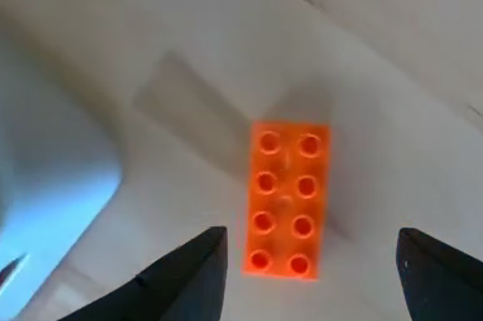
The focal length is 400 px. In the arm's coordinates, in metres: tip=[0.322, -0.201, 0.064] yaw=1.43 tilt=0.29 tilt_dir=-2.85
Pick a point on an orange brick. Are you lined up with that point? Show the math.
Orange brick: at (286, 200)
Where the gripper would land: (325, 213)
Gap right in the image ≈ -0.015 m
Gap up in the image ≈ 0.005 m
Image right, in the arm's axes = (cos(yaw), sin(yaw)) = (cos(1.43), sin(1.43)) = (0.140, 0.990)
Image up, in the arm's axes = (-sin(yaw), cos(yaw)) = (-0.990, 0.140)
Move = gap right · image right + gap up · image up = -0.015 · (0.140, 0.990) + 0.005 · (-0.990, 0.140) = (-0.007, -0.014) m
Goal = tip + move = (0.322, -0.201) + (-0.007, -0.014) = (0.315, -0.215) m
Length of the move = √((-0.007)² + (-0.014)²) = 0.016 m
Lined up (within 0.02 m)? 0.016 < 0.02, so yes
